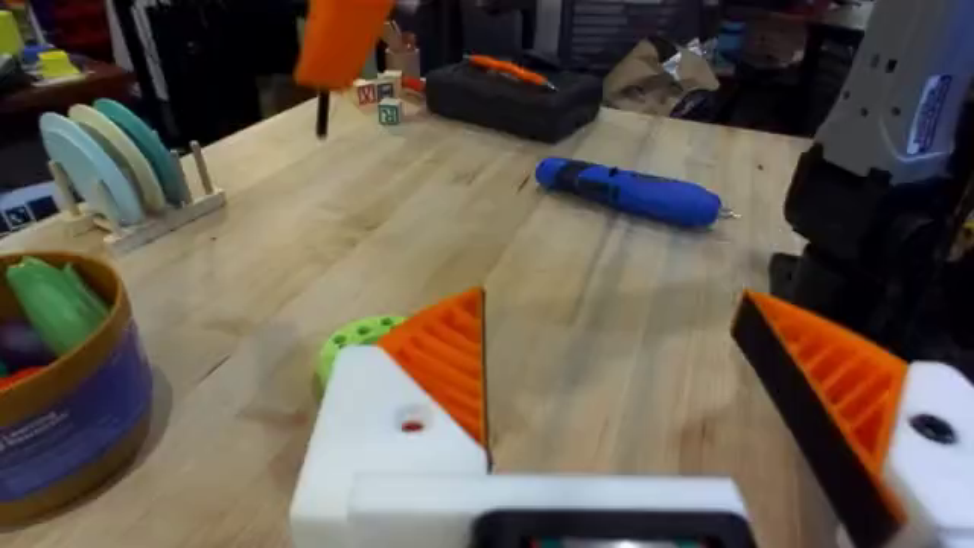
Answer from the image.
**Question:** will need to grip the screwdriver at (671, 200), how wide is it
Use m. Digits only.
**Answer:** 0.042

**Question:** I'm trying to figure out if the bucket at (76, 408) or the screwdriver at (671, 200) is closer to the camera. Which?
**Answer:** bucket

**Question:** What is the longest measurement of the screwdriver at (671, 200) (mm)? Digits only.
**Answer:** 230

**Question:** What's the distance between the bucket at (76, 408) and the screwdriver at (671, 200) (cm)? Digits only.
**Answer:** 51.9

